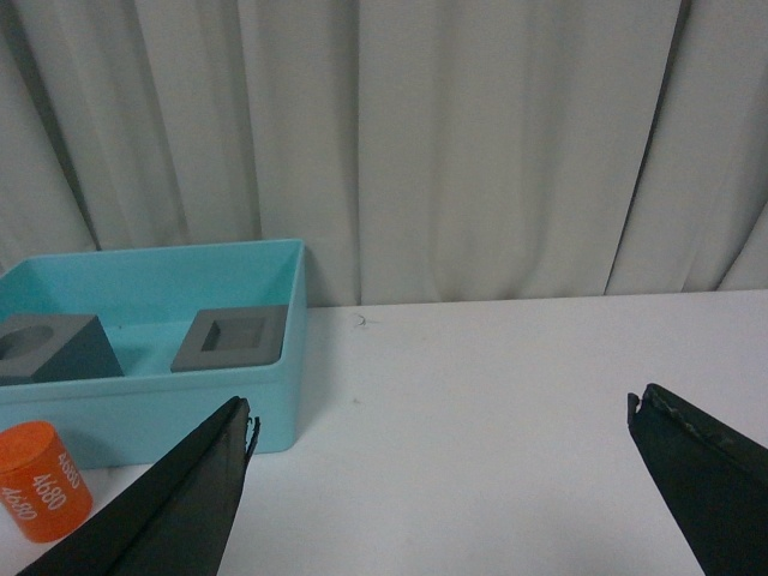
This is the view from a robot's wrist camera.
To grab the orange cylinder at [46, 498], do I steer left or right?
Hmm, left.
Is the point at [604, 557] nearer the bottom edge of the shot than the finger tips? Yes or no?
Yes.
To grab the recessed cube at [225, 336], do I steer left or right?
Hmm, left.
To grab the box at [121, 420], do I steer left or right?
Hmm, left.
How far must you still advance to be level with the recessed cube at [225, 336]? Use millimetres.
About 292 millimetres, forward only.
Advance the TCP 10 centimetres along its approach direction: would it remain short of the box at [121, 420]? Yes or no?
yes
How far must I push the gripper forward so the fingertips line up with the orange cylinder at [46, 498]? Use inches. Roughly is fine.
Still 5 inches.
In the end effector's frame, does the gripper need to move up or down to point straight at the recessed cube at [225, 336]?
Shift down.
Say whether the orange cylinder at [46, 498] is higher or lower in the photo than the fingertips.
The orange cylinder at [46, 498] is lower in the photo.
